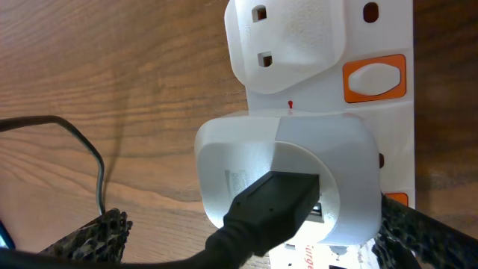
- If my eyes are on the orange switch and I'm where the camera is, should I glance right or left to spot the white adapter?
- Left.
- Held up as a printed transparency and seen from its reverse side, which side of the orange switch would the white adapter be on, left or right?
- Right.
